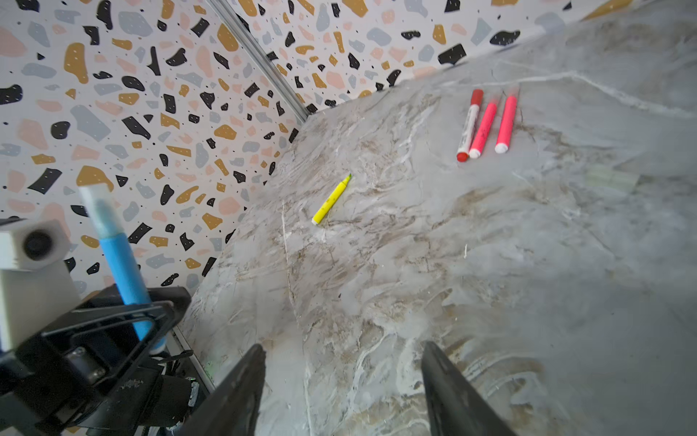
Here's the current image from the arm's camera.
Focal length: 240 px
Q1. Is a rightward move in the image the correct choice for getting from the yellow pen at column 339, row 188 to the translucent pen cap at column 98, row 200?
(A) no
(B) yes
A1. (A)

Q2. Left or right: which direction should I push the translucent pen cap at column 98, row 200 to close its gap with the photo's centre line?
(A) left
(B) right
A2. (B)

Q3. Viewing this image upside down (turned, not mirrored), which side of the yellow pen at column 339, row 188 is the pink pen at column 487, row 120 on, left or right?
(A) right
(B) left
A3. (B)

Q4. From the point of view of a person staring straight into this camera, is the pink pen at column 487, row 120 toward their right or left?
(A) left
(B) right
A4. (A)

